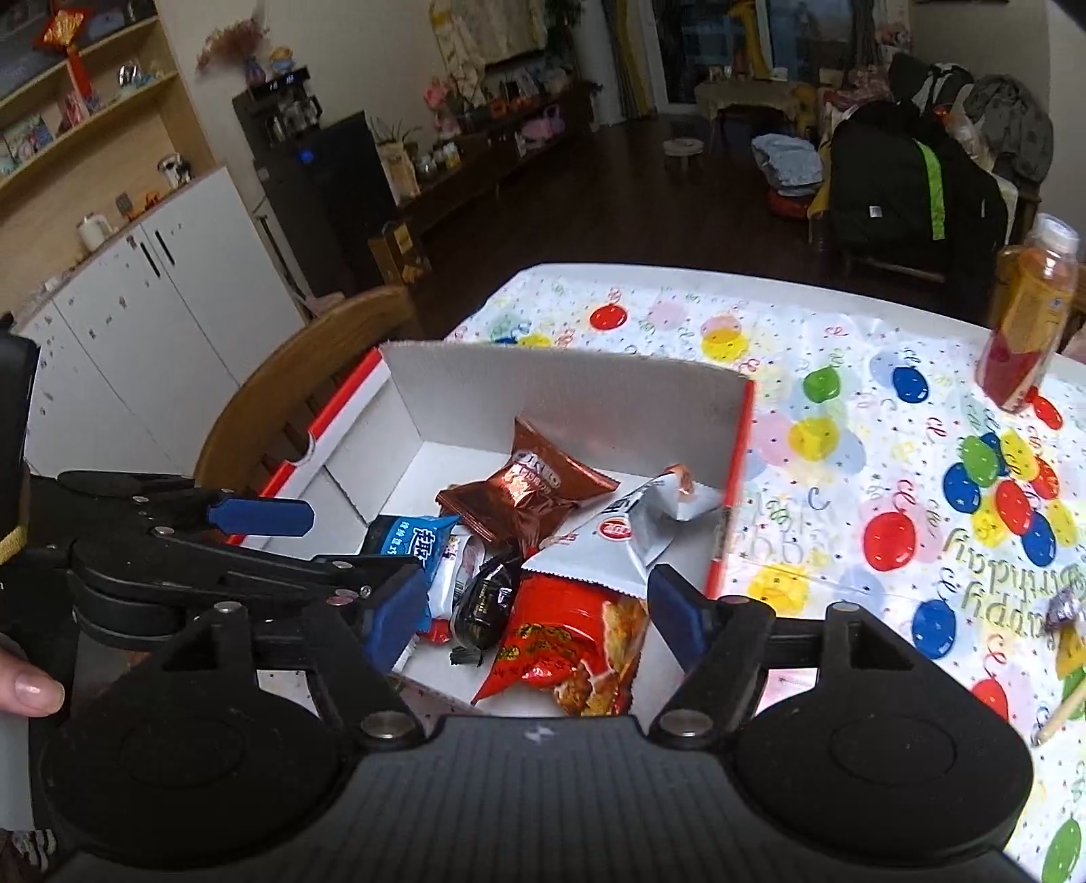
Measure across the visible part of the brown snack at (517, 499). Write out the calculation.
Real size ~ 7.9 cm
Edge pixels: (479, 536), (566, 453)
Apparent size = sqrt((566 - 479)**2 + (536 - 453)**2) = 120 px
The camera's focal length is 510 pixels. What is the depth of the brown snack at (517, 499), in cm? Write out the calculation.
Distance from the camera = focal length * real size / apparent size = 510 * 7.9 / 120 = 33.6 cm
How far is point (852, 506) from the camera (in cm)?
30.8
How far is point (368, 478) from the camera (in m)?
0.384
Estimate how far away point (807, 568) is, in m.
0.289
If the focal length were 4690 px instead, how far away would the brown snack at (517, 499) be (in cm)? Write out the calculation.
Distance from the camera = focal length * real size / apparent size = 4690 * 7.9 / 120 = 308.8 cm
